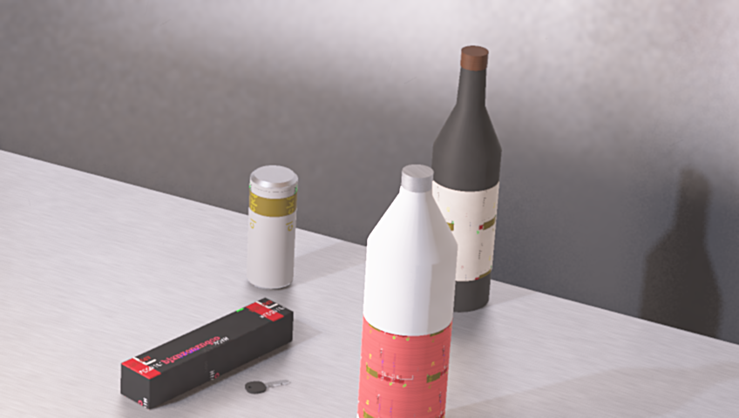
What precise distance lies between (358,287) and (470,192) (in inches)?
7.62

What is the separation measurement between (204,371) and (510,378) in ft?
1.074

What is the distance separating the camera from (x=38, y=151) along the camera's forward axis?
3.435 meters

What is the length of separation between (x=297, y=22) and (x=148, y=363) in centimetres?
71.1

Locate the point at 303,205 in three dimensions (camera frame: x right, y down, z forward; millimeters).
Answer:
(-86, -4, 3279)

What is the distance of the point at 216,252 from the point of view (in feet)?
9.553

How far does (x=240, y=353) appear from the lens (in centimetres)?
267.3

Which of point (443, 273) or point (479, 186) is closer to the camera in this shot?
point (443, 273)

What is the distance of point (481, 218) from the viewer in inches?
108.97

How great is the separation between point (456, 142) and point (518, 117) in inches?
14.49

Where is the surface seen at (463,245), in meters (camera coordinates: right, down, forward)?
(0.103, 0.040, 2.777)

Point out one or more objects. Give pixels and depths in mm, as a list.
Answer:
- bottle (469, 181): 2742 mm
- key (261, 386): 2640 mm

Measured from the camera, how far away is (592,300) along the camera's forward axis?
314.5 centimetres

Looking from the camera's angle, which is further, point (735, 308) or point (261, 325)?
point (735, 308)

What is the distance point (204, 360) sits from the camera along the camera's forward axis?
2.630 meters

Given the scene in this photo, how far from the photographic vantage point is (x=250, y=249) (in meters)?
2.825

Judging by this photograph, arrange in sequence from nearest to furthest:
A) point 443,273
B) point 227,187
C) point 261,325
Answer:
point 443,273 < point 261,325 < point 227,187

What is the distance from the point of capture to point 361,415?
2.513 metres
